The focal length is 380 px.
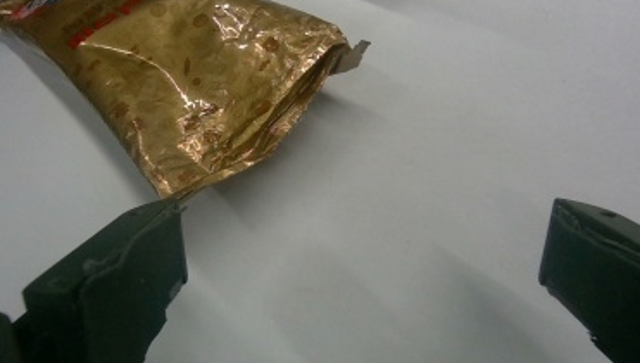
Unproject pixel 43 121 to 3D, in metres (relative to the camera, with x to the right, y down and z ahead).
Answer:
(-0.126, -0.027, 0.173)

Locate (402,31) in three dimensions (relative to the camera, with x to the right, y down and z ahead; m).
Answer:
(0.040, -0.072, 0.182)

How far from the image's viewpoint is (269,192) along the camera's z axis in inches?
5.58

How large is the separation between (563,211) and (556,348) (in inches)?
1.97

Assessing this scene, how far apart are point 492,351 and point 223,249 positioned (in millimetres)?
91

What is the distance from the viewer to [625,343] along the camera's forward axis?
66 millimetres

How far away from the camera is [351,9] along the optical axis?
19.6 centimetres

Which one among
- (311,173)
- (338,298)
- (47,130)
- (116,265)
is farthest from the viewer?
(47,130)

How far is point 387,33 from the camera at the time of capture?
182 mm

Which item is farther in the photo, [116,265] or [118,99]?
[118,99]

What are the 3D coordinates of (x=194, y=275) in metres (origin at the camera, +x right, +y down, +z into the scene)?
(-0.043, 0.032, 0.128)

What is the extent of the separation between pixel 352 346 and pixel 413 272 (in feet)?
0.099

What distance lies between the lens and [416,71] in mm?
167

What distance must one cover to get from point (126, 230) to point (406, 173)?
9.8 cm

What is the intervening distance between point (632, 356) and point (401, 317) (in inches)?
2.29

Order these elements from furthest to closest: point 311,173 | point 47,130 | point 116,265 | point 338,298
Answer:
point 47,130
point 311,173
point 338,298
point 116,265

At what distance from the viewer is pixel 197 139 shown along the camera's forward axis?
0.120 meters

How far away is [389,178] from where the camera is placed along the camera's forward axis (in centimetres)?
13.9

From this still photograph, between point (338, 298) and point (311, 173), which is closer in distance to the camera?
point (338, 298)

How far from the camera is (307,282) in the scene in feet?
0.400

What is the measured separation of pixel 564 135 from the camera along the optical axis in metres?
0.143

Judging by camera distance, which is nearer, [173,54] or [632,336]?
[632,336]

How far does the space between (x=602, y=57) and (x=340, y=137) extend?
0.402 ft
